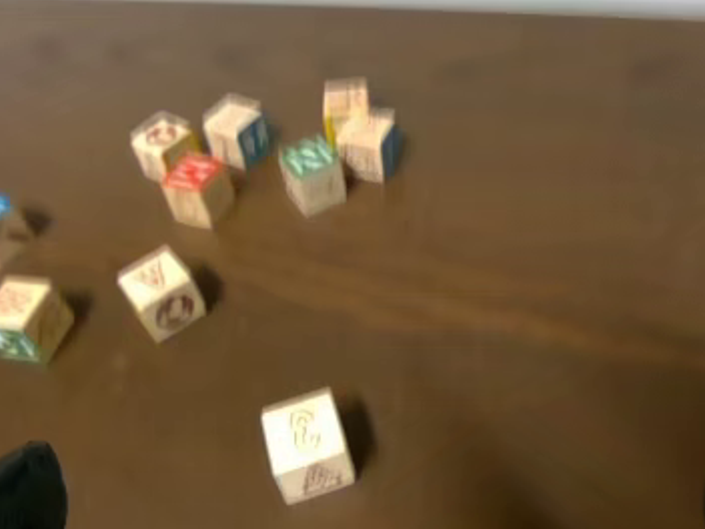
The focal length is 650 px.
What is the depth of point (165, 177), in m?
0.428
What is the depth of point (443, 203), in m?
0.395
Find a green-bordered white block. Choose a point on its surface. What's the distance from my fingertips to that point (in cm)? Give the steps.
Where the fingertips would meet: pixel (371, 496), depth ≈ 9.5 cm
Green-bordered white block: pixel (25, 319), depth ≈ 32.5 cm
Ahead = object depth − fingertip depth = 32.5 − 9.5 = 23.0 cm
Right of the fingertips ≈ -17.4 cm
Down from the fingertips ≈ -0.4 cm
Distance = √(ahead² + right² + down²) = √(23.0² + (-17.4)² + (-0.4)²) = 28.8 cm
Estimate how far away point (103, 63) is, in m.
0.572
